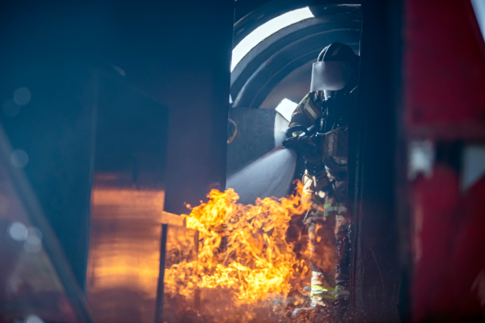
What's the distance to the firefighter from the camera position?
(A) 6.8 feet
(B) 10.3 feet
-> (B)
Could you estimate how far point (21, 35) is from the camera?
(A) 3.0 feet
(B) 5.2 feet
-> (B)
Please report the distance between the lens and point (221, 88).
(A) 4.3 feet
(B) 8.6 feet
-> (B)
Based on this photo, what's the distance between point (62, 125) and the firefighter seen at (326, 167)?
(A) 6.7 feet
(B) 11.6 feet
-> (A)
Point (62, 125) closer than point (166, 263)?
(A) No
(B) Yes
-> (B)
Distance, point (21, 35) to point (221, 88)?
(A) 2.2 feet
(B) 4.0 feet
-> (B)
